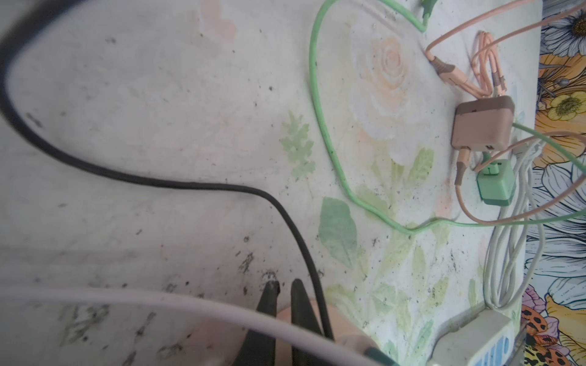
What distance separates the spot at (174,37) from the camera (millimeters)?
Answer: 81 mm
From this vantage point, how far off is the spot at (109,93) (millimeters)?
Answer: 72 mm
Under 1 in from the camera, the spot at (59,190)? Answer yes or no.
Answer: no
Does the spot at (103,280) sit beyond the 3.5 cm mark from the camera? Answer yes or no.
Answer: yes
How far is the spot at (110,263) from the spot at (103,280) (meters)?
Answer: 0.006 m
